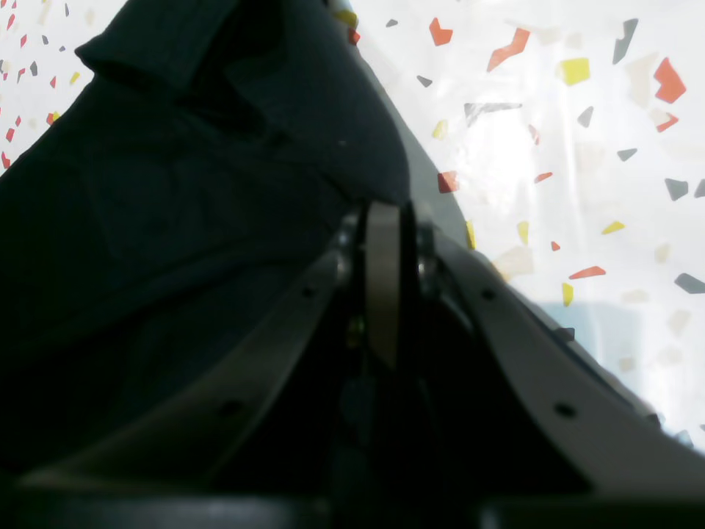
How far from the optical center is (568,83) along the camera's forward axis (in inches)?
5.98

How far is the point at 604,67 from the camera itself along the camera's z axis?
0.146 metres

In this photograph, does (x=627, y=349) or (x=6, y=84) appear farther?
(x=6, y=84)

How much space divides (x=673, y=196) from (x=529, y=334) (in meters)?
0.118

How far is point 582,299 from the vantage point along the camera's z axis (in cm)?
15.4

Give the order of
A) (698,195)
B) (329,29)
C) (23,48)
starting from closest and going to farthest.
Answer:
(698,195)
(329,29)
(23,48)

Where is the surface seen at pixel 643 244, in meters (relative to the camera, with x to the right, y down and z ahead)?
(0.113, -0.008, 0.144)

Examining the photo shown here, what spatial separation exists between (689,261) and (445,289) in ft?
0.383

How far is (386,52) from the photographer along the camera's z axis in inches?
7.22

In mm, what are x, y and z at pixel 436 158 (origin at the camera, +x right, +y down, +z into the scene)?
(38, -47, 176)

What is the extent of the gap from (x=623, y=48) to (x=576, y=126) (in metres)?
0.032

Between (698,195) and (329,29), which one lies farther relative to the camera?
(329,29)

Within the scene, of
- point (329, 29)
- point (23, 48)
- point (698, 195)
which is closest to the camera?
point (698, 195)

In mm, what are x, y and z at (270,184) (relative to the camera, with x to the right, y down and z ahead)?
(-38, -38, 199)

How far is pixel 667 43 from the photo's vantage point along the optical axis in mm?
137

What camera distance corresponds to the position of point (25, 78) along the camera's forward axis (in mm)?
297

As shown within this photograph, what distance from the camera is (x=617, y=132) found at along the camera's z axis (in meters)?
0.145

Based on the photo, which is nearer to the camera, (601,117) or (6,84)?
(601,117)

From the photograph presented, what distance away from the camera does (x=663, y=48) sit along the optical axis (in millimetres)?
137

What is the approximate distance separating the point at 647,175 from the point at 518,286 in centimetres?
6.4

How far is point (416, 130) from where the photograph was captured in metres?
0.178

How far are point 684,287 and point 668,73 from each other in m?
0.081

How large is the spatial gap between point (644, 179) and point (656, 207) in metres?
0.012
